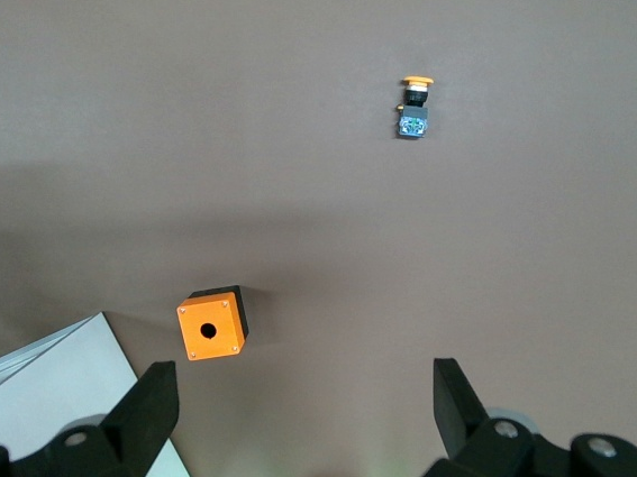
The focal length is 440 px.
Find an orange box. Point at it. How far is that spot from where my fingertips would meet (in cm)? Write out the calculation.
Where the fingertips would meet: pixel (305, 367), depth: about 16.4 cm
Orange box: pixel (212, 319), depth: about 58.2 cm
Ahead = object depth - fingertip depth = 58.2 - 16.4 = 41.8 cm
Right of the fingertips: about -15.2 cm
Down from the fingertips: about 8.8 cm
Total distance = sqrt(ahead^2 + right^2 + down^2) = sqrt(41.8^2 + (-15.2)^2 + 8.8^2) = 45.3 cm
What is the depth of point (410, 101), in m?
0.571
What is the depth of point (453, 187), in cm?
60.6
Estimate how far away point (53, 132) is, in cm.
60.8
